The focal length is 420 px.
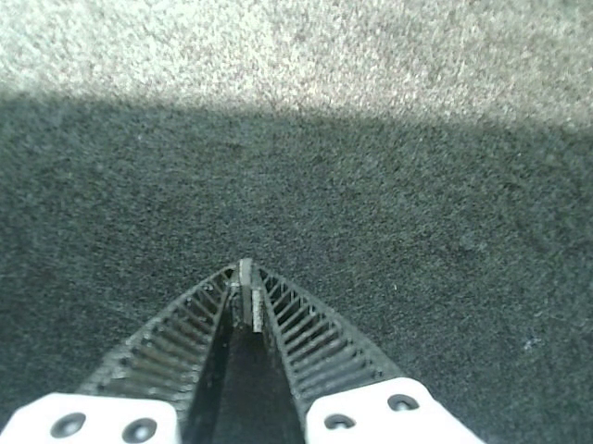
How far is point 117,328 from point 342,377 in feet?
0.258

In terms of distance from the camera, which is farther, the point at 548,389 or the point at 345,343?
the point at 548,389

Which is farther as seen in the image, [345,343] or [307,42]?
[307,42]

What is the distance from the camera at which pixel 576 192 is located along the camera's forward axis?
13.3 centimetres

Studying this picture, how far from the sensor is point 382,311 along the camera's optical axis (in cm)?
13.2

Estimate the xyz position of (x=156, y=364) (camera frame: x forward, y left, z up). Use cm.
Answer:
(8.7, 2.7, -3.1)

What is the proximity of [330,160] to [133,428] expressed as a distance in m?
0.090

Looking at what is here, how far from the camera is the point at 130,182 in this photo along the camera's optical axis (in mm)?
131

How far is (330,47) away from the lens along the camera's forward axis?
131 millimetres

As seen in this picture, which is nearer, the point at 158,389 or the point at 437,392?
the point at 158,389

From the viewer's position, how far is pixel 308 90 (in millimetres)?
131

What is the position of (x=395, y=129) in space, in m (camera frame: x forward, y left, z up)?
(0.132, -0.034, 0.027)

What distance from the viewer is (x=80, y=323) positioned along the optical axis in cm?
13.2

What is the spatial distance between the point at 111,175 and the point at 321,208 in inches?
2.58

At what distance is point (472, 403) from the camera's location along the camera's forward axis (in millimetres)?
133

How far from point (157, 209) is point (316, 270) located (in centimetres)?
5.3

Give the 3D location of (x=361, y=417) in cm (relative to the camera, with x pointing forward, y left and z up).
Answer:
(7.3, -1.3, -3.5)

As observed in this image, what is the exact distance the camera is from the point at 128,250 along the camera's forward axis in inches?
5.16

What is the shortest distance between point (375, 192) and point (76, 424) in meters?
0.097

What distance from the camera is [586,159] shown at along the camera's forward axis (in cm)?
13.2

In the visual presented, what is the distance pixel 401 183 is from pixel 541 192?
0.044 m
